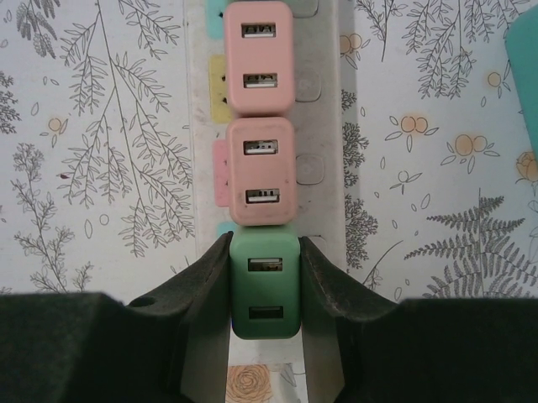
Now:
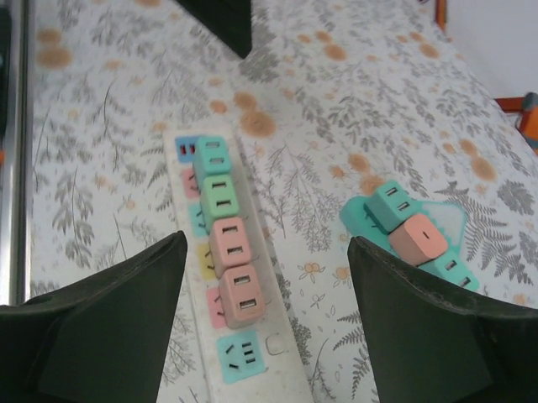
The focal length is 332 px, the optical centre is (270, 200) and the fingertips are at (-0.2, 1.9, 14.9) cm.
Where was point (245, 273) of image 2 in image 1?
[270, 136]
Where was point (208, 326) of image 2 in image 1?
[209, 200]
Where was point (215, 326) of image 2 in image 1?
[219, 202]
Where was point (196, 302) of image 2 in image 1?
[195, 158]
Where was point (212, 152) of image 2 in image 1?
out of view
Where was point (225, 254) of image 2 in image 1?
[239, 87]
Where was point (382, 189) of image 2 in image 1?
out of view
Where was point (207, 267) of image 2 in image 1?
[222, 100]
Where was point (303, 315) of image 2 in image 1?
[375, 198]
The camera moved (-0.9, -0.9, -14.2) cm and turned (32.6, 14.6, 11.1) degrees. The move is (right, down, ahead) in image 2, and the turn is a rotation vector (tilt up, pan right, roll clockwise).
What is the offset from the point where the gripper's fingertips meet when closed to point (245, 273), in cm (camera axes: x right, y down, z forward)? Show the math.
Match in image 1: (270, 136)
Lens distortion: small
With the camera's turn undone = (270, 136) rotated by (-32.6, -14.6, -11.1) degrees = (185, 344)
Disparity in y = 344 - 273 = 71 px
Pixels from centre = 344 - 200 = 144 px
Depth = (focal length * move down - pixels from centre * move ahead) / disparity = (332 * (-0.9) - 144 * (-14.2)) / 71 = (-298.8 - (-2044.8)) / 71 = 1746 / 71 = 24.6 cm
Right of the camera = (x - centre x) * depth / focal length = (245 - 270) * 24.6 / 332 = -1.9 cm
Down from the camera = (y - centre y) * depth / focal length = (273 - 200) * 24.6 / 332 = 5.4 cm
Offset = (right, down, depth) - fingertips = (-1.9, 5.4, 24.6) - (-0.2, 1.9, 14.9) = (-1.7, 3.5, 9.7) cm
Would closing now pinch that exact spot? no
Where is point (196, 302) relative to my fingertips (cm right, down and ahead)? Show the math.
Match in image 1: (195, 158)
Lens distortion: small
With the camera's turn undone = (195, 158) rotated by (-32.6, -14.6, -11.1) degrees = (94, 394)
Disparity in x = 94 - 196 = -102 px
Pixels from centre = 94 - 270 = -176 px
Depth = (focal length * move right - pixels from centre * move ahead) / disparity = (332 * (-0.9) - (-176) * (-14.2)) / (-102) = (-298.8 - 2499.2) / (-102) = -2798 / (-102) = 27.4 cm
Right of the camera: about -6.2 cm
Down from the camera: about 8.6 cm
Offset = (right, down, depth) - fingertips = (-6.2, 8.6, 27.4) - (-0.2, 1.9, 14.9) = (-6.0, 6.7, 12.5) cm
Would closing now pinch that exact spot? no
